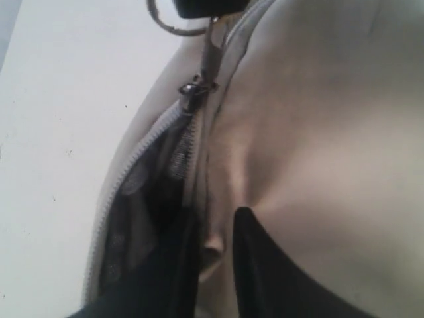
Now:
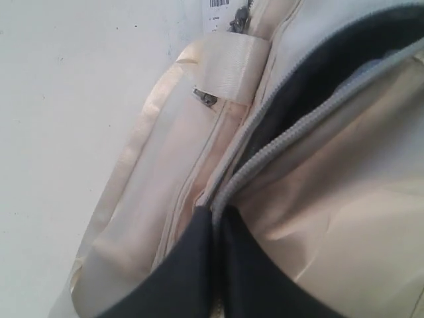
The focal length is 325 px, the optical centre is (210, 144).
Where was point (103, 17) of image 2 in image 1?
[102, 102]
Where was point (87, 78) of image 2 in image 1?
[92, 172]
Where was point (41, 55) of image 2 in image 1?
[41, 158]
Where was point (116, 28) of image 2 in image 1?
[118, 110]
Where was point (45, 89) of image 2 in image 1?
[47, 195]
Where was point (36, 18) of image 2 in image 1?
[34, 119]
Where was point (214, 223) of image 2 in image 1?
on the gripper
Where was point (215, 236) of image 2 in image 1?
on the gripper
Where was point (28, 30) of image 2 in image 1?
[26, 134]
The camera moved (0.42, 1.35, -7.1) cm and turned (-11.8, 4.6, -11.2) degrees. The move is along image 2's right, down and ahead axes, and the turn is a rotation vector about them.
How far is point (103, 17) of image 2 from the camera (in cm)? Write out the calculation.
In image 1: (102, 102)
Lens distortion: small
Without the rotation = (102, 102) rotated by (11.8, -4.6, 11.2) degrees = (83, 4)
Disparity in x = 83 − 103 = -20 px
Pixels from centre = 83 − 210 = -127 px
Depth = (focal length × move right − pixels from centre × move ahead) ÷ disparity = (325 × 0.42 − (-127) × (-7.1)) ÷ (-20) = (136.5 − 901.7) ÷ (-20) = -765.2 ÷ (-20) = 38.3 cm
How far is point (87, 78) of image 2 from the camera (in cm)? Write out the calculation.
In image 1: (92, 172)
Lens distortion: small
Without the rotation = (92, 172) rotated by (11.8, -4.6, 11.2) degrees = (63, 78)
Disparity in x = 63 − 87 = -24 px
Pixels from centre = 63 − 210 = -147 px
Depth = (focal length × move right − pixels from centre × move ahead) ÷ disparity = (325 × 0.42 − (-147) × (-7.1)) ÷ (-24) = (136.5 − 1043.7) ÷ (-24) = -907.2 ÷ (-24) = 37.8 cm
